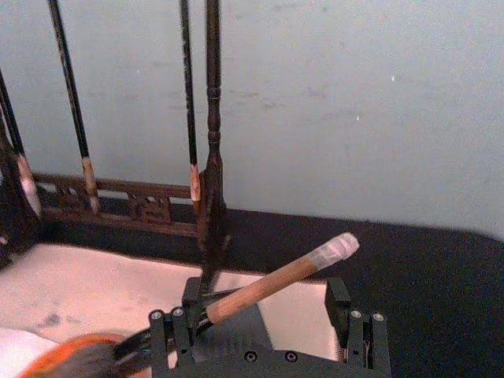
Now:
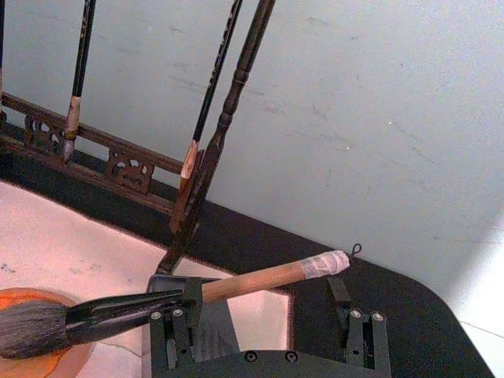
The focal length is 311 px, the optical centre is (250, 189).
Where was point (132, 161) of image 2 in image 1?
[149, 198]
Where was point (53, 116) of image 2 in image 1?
[75, 180]
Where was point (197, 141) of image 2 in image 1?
[195, 164]
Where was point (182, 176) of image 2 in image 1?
[193, 199]
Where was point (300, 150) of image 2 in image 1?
[310, 135]
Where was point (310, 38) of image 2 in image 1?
[283, 24]
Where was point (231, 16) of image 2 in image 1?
[184, 42]
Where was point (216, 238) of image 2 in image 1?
[252, 244]
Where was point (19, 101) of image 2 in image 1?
[46, 177]
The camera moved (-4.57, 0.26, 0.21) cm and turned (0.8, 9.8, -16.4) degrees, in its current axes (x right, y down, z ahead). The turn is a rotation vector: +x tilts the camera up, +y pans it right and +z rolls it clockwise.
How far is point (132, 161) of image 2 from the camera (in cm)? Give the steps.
In image 1: (149, 198)
Lens distortion: small
With the camera's turn undone = (149, 198) rotated by (-0.8, -9.8, 16.4) degrees = (88, 164)
Disparity in x = 88 - 132 = -44 px
Pixels from centre = 88 - 250 = -162 px
Depth = (focal length * move right - pixels from centre * move ahead) / disparity = (311 * (-4.57) - (-162) * 0.21) / (-44) = (-1421.27 - (-34.02)) / (-44) = -1387.25 / (-44) = 31.5 cm
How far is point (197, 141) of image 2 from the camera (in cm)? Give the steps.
In image 1: (195, 164)
Lens distortion: small
With the camera's turn undone = (195, 164) rotated by (-0.8, -9.8, 16.4) degrees = (148, 144)
Disparity in x = 148 - 197 = -49 px
Pixels from centre = 148 - 250 = -102 px
Depth = (focal length * move right - pixels from centre * move ahead) / disparity = (311 * (-4.57) - (-102) * 0.21) / (-49) = (-1421.27 - (-21.42)) / (-49) = -1399.85 / (-49) = 28.6 cm
